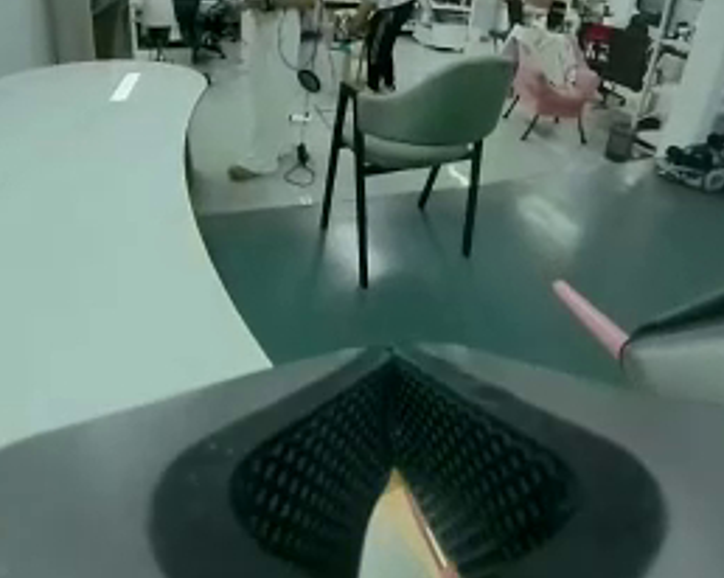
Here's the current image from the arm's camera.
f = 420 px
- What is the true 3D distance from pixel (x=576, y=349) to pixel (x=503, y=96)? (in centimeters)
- Roughly 82.4 cm
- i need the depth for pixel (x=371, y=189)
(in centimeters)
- Roughly 207.1 cm
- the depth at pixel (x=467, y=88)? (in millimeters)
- Roughly 986 mm
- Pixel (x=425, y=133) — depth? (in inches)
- Roughly 42.7 in
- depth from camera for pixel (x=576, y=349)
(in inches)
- Roughly 51.6 in
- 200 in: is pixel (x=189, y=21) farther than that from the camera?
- No
